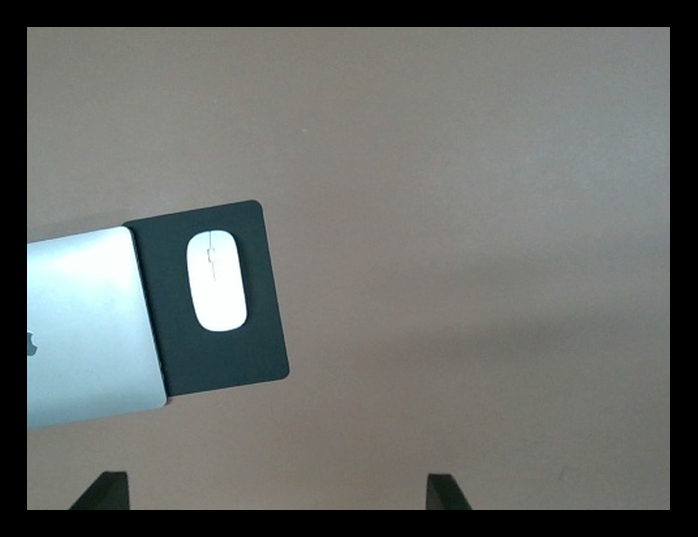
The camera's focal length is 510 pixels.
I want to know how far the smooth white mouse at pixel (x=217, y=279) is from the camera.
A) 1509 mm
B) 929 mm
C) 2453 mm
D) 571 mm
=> D)
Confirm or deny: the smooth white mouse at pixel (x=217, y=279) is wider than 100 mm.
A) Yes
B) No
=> B)
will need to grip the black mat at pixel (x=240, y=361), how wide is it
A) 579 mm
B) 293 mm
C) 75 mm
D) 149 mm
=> D)
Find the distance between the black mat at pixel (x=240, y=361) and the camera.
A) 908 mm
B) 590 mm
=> B)
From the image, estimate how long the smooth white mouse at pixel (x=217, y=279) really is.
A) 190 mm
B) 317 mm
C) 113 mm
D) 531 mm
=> C)
